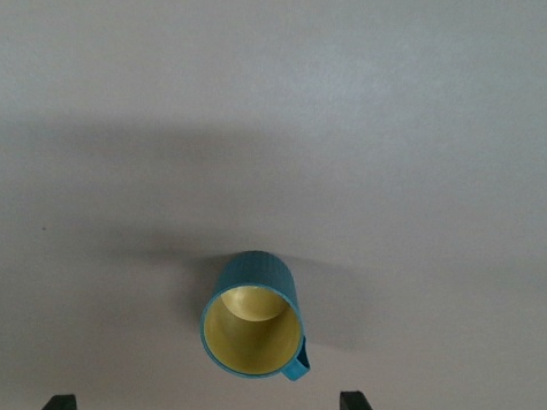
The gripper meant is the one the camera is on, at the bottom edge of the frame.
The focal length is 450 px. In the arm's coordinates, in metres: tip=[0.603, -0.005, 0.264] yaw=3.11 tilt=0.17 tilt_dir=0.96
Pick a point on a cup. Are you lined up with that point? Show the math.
Cup: pixel (253, 338)
Spot straight below the gripper: (252, 226)
Gap right in the picture ≈ 0.003 m
Gap up in the picture ≈ -0.101 m
Picture right, in the arm's axes = (cos(yaw), sin(yaw)) = (cos(3.11), sin(3.11)) = (-1.000, 0.032)
Picture up, in the arm's axes = (-sin(yaw), cos(yaw)) = (-0.032, -1.000)
Move = gap right × picture right + gap up × picture up = 0.003 × (-1.000, 0.032) + (-0.101) × (-0.032, -1.000) = (0.000, 0.101) m
Target = tip + move = (0.603, -0.005) + (0.000, 0.101) = (0.603, 0.096) m
Distance to move = √(0.000² + 0.101²) = 0.101 m
Lined up (within 0.02 m)? 0.101 ≥ 0.02, so no
